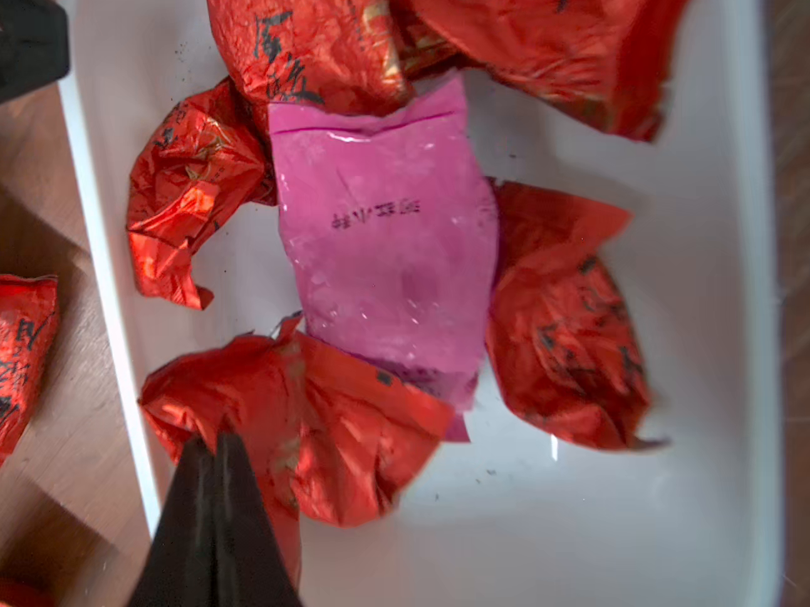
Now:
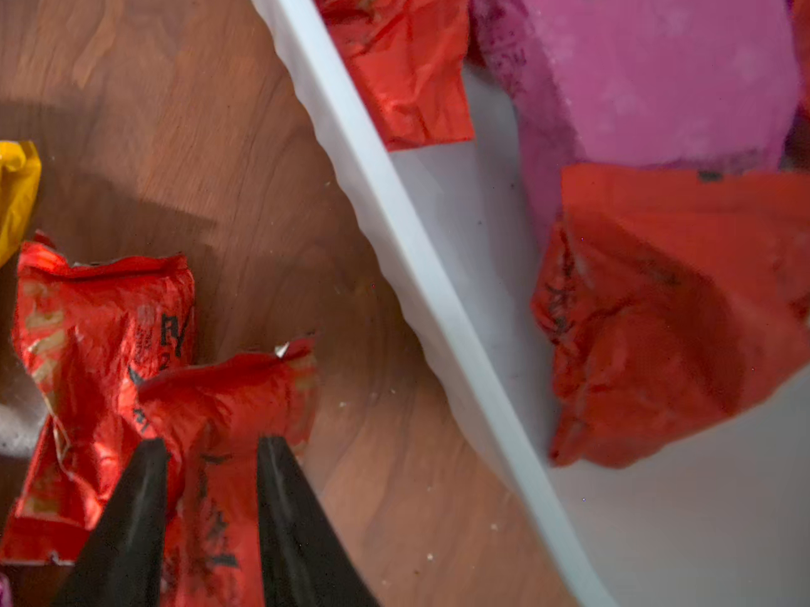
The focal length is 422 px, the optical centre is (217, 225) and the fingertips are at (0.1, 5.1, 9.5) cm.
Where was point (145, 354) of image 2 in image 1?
[4, 343]
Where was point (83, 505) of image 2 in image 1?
out of view
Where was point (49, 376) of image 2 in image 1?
out of view
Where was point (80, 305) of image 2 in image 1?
out of view
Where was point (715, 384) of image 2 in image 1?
[338, 504]
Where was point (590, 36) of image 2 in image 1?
[330, 257]
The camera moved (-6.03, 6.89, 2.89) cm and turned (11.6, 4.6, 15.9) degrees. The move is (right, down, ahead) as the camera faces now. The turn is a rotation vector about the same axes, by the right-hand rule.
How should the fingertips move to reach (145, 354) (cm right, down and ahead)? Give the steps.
Same point in image 1: (4, 343)
Lens distortion: small
Without the rotation = (4, 343) rotated by (-11.6, -4.6, -15.9) degrees = (-4, 519)
Disparity in y = 519 - 354 = 165 px
Pixels from centre = 519 - 225 = 294 px
Depth = (focal length × move down - pixels from centre × move ahead) / disparity = (422 × 6.89 - 294 × 2.89) / 165 = (2907.58 - 849.66) / 165 = 2057.92 / 165 = 12.5 cm
Right of the camera ≈ -2.1 cm
Down from the camera ≈ 3.5 cm
From the fingertips = (right, down, depth) - fingertips = (-2.1, 3.5, 12.5) - (0.1, 5.1, 9.5) = (-2.2, -1.6, 3.0) cm
Is that point where the fingertips would close? no
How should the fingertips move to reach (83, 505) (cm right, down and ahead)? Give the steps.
Same point in image 1: out of view, so can't triangulate
Depth by eye ≈ 11.5 cm
Right of the camera ≈ -3.6 cm
Down from the camera ≈ 7.1 cm
From the fingertips = (right, down, depth) - fingertips = (-3.6, 7.1, 11.5) - (0.1, 5.1, 9.5) = (-3.7, 2.0, 2.0) cm
Is that point where the fingertips would close? no
